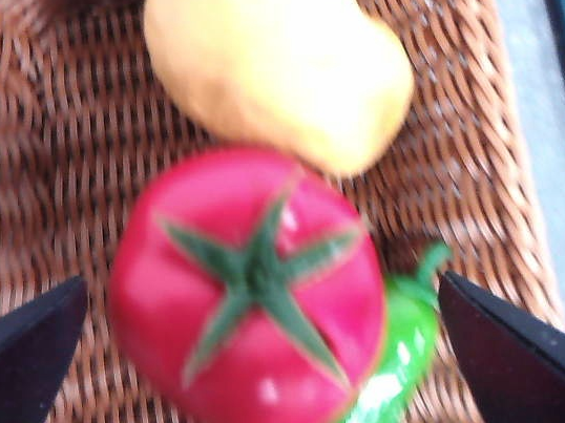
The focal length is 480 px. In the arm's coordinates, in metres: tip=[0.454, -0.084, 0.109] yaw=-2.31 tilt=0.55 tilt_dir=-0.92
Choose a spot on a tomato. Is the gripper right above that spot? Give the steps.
Tomato: at (247, 290)
Spot straight below the gripper: (268, 287)
Offset right in the image ≈ -0.006 m
Offset up in the image ≈ 0.000 m
Image right, in the arm's axes = (cos(yaw), sin(yaw)) = (cos(-2.31), sin(-2.31)) = (-0.674, -0.739)
Image up, in the arm's axes = (-sin(yaw), cos(yaw)) = (0.739, -0.674)
Move = offset right × image right + offset up × image up = -0.006 × (-0.674, -0.739) + 0.000 × (0.739, -0.674) = (0.004, 0.004) m
Target = tip + move = (0.454, -0.084) + (0.004, 0.004) = (0.458, -0.080) m
Length of the move = √(0.004² + 0.004²) = 0.006 m
Lined up (within 0.02 m)? 0.006 < 0.02, so yes
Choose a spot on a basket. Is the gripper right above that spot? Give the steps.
Basket: at (50, 120)
Spot straight below the gripper: (268, 287)
Offset right in the image ≈ -0.079 m
Offset up in the image ≈ 0.062 m
Image right, in the arm's axes = (cos(yaw), sin(yaw)) = (cos(-2.31), sin(-2.31)) = (-0.674, -0.739)
Image up, in the arm's axes = (-sin(yaw), cos(yaw)) = (0.739, -0.674)
Move = offset right × image right + offset up × image up = -0.079 × (-0.674, -0.739) + 0.062 × (0.739, -0.674) = (0.099, 0.017) m
Target = tip + move = (0.454, -0.084) + (0.099, 0.017) = (0.553, -0.067) m
Length of the move = √(0.099² + 0.017²) = 0.100 m
Lined up (within 0.02 m)? 0.100 ≥ 0.02, so no
